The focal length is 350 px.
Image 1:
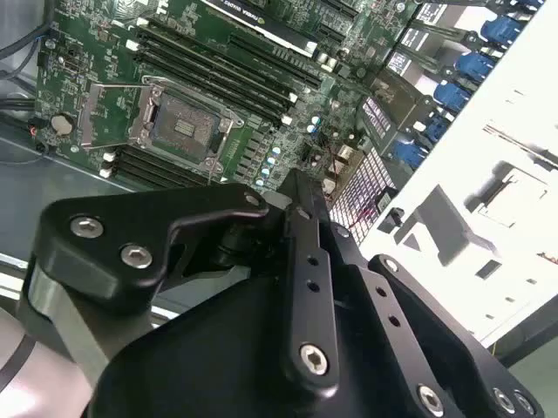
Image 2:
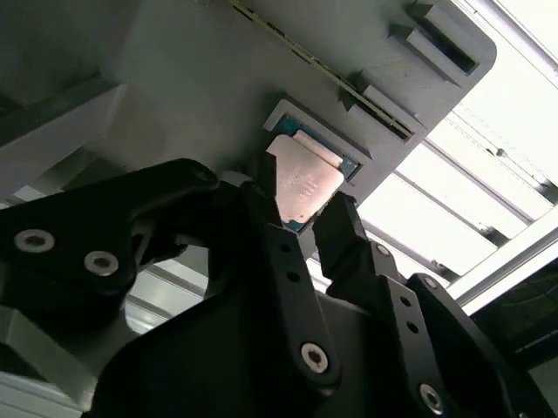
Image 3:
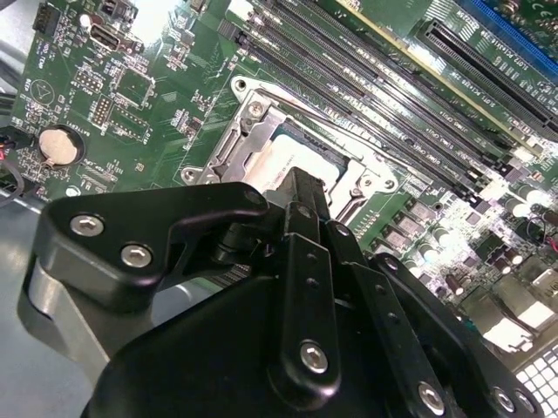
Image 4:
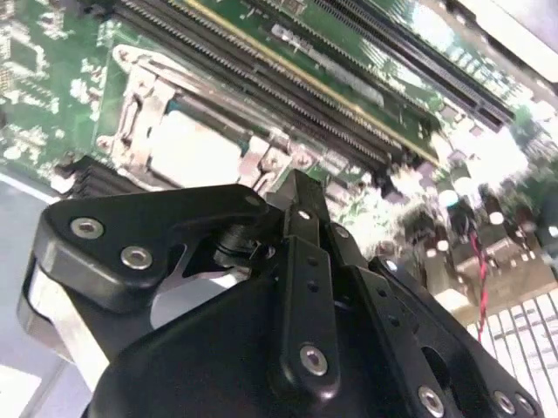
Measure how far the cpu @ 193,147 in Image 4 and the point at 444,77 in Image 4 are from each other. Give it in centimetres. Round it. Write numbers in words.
eleven centimetres
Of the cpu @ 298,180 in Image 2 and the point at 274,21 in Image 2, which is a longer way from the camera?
the cpu @ 298,180 in Image 2
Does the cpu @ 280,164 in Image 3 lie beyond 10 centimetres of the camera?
yes
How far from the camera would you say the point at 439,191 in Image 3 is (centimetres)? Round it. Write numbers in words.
nineteen centimetres
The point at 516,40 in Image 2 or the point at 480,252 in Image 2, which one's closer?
the point at 516,40 in Image 2
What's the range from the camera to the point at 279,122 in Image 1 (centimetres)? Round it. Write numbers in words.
thirty-three centimetres
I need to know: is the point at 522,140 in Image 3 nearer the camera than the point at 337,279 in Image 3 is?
no
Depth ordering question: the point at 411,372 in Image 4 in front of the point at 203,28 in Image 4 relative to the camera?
yes
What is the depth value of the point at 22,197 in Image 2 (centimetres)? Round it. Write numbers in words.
twenty-two centimetres
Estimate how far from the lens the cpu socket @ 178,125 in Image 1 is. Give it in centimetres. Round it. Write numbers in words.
thirty-four centimetres
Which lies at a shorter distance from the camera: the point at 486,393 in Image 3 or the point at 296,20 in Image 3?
the point at 486,393 in Image 3
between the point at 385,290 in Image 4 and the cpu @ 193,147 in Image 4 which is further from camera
the cpu @ 193,147 in Image 4
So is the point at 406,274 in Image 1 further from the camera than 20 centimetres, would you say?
no
